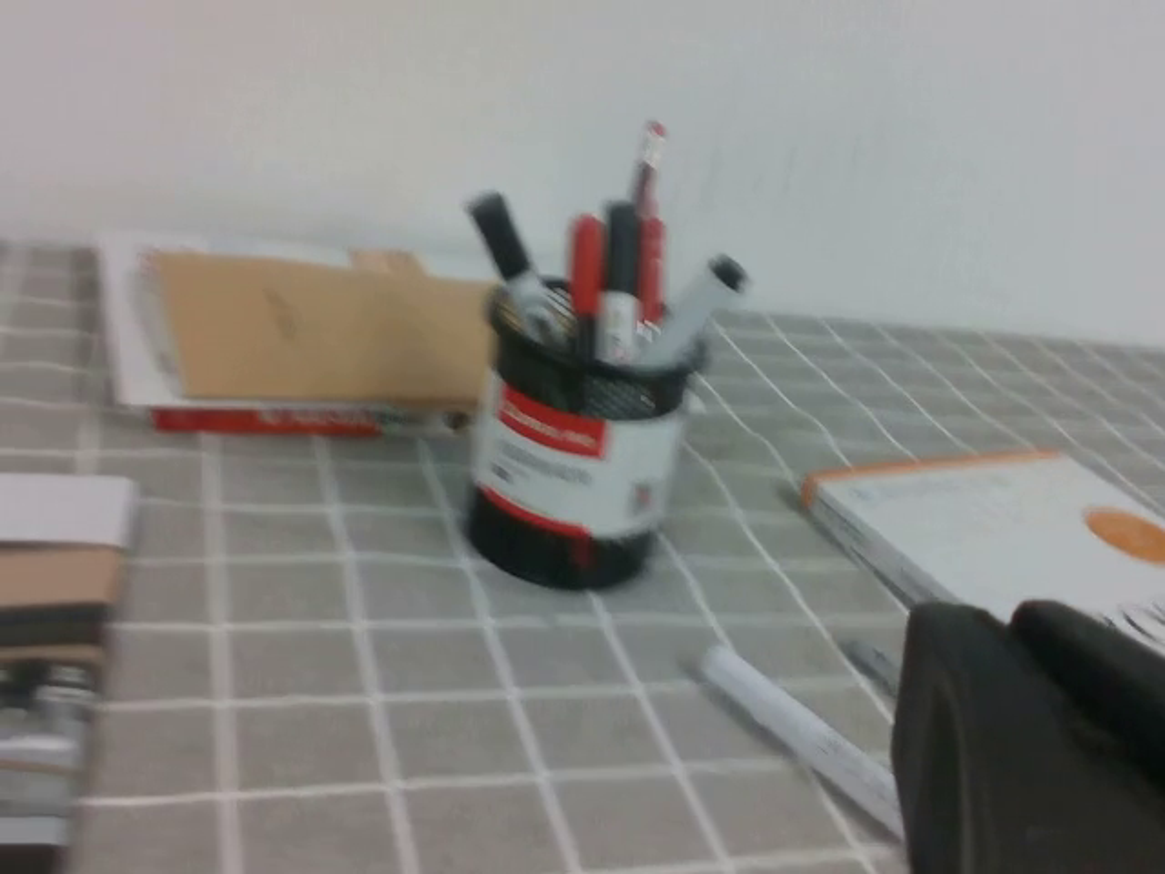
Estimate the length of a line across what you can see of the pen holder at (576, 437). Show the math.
Actual size ~ 8.1 cm
Opposite edges: (478, 426), (671, 476)
Size in pixels = sqrt((671 - 478)**2 + (476 - 426)**2) = 199 px
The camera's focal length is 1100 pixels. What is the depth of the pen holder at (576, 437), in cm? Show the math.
Distance from the camera = focal length * actual size / size in pixels = 1100 * 8.1 / 199 = 44.8 cm
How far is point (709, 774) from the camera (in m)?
0.369
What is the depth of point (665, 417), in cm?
42.2
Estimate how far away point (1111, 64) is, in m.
0.771
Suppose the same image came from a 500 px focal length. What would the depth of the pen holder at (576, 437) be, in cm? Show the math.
Distance from the camera = focal length * actual size / size in pixels = 500 * 8.1 / 199 = 20.4 cm
